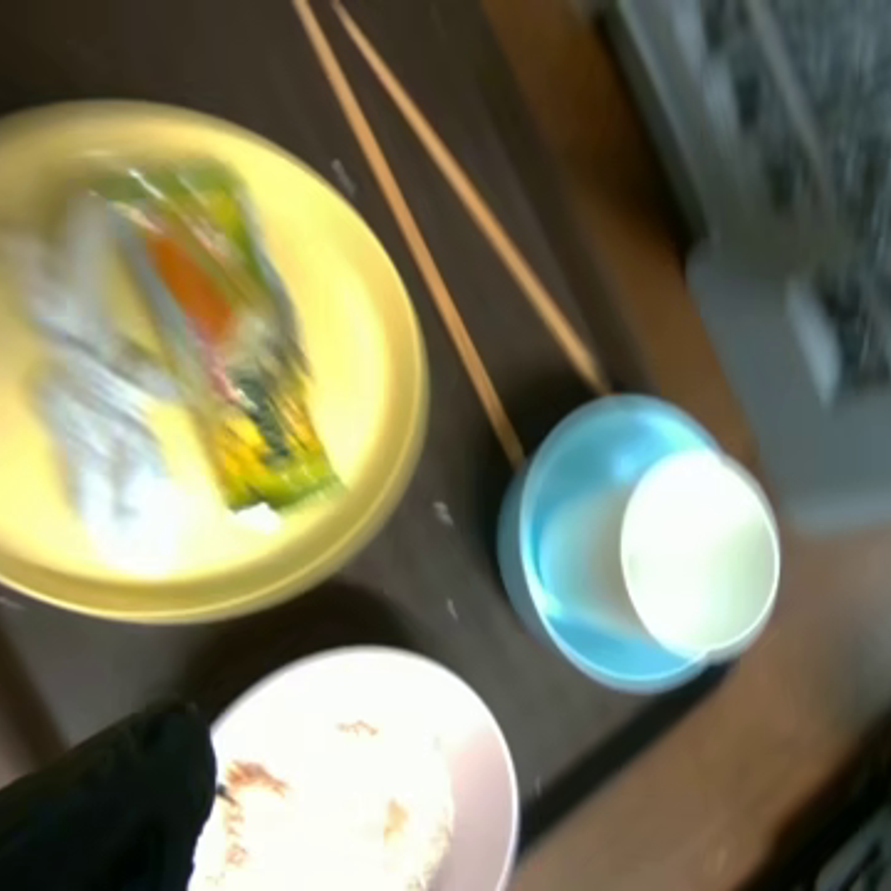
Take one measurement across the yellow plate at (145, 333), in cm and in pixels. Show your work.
True span ≈ 18.3 cm
Endpoints: (19, 587), (247, 131)
Span in the image = √((247 − 19)² + (587 − 131)²) = 510 px
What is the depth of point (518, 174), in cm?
39.4
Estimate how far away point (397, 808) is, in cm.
30.8
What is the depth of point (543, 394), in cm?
38.4
